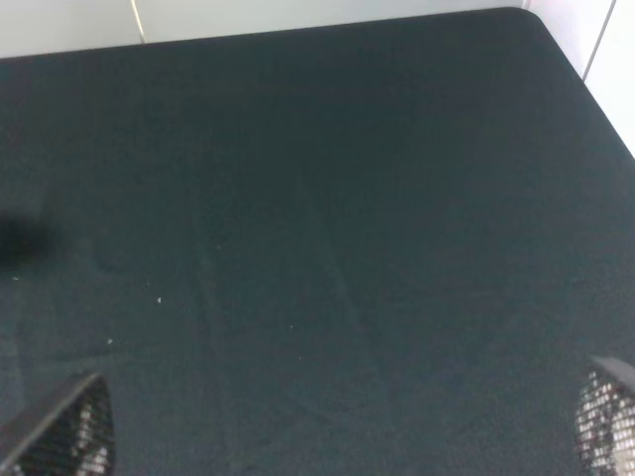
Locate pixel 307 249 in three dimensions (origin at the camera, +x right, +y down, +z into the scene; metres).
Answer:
(-0.009, 0.008, 0.457)

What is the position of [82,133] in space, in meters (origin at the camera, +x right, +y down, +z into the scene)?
(-0.211, -0.094, 0.543)

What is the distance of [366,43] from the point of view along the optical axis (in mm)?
631

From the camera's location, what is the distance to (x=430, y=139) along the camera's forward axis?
536 mm

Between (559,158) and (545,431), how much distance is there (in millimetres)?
248

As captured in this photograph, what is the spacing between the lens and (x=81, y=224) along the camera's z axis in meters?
0.475

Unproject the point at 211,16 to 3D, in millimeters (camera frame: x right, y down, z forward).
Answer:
(-111, -230, 630)

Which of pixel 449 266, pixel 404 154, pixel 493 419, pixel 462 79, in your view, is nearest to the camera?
pixel 493 419

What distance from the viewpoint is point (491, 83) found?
587 mm

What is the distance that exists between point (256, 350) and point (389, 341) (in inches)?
3.52

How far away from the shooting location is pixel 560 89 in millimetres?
581

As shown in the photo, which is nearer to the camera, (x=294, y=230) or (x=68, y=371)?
(x=68, y=371)

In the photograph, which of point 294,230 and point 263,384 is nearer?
point 263,384

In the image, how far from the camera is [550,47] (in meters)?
0.626

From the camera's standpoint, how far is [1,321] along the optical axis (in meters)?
0.420

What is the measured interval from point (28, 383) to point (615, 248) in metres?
0.423

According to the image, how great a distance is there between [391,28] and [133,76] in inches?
10.72

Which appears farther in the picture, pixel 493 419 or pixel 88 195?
pixel 88 195

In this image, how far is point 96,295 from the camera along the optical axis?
0.433 metres

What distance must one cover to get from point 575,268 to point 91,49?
1.664 ft

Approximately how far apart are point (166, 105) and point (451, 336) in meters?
0.340

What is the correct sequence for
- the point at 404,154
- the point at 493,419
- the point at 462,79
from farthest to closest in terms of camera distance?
the point at 462,79, the point at 404,154, the point at 493,419

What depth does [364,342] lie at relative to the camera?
40.8cm
